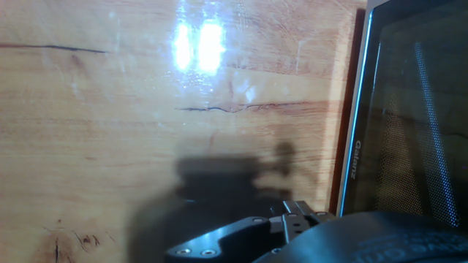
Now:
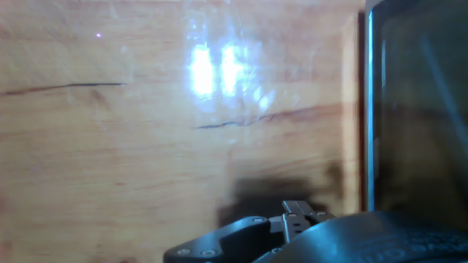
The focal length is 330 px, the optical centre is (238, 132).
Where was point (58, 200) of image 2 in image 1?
[21, 169]
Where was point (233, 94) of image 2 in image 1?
[223, 78]
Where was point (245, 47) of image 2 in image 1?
[240, 31]
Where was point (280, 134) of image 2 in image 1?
[265, 125]
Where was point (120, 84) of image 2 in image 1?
[103, 52]
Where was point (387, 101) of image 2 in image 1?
[375, 104]
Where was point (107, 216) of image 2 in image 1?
[73, 191]
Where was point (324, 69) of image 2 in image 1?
[316, 64]
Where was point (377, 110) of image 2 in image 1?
[364, 112]
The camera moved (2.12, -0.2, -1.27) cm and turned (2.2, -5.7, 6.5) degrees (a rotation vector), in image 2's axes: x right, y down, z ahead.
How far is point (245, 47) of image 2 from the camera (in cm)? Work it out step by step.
In image 1: (240, 31)
Lens distortion: small
Corrected for the turn = (240, 31) rotated by (-2.2, 5.7, -6.5) degrees = (262, 43)
Parallax in x = 262 - 245 = 17 px
Pixels from centre = 262 - 238 = 24 px
Depth = (focal length × move right - pixels from centre × move ahead) / parallax = (330 × 2.12 - 24 × (-1.27)) / 17 = (699.6 - (-30.48)) / 17 = 730.08 / 17 = 42.9 cm
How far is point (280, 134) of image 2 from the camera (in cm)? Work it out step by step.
In image 1: (265, 125)
Lens distortion: small
Corrected for the turn = (265, 125) rotated by (-2.2, 5.7, -6.5) degrees = (298, 133)
Parallax in x = 298 - 280 = 18 px
Pixels from centre = 298 - 238 = 60 px
Depth = (focal length × move right - pixels from centre × move ahead) / parallax = (330 × 2.12 - 60 × (-1.27)) / 18 = (699.6 - (-76.2)) / 18 = 775.8 / 18 = 43.1 cm
